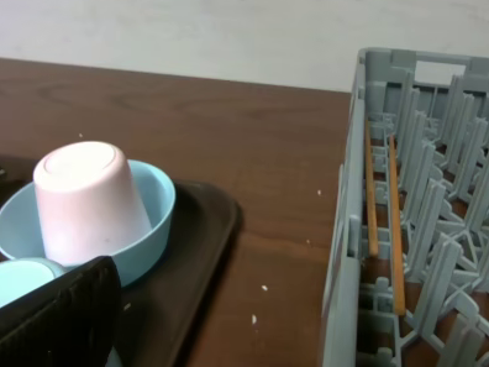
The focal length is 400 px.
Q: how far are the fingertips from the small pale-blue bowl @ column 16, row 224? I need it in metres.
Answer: 0.274
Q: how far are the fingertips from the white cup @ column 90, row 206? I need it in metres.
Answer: 0.206
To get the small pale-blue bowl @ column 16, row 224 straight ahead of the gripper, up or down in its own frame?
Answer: down
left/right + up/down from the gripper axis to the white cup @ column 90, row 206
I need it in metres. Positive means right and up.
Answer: (-0.136, -0.070)
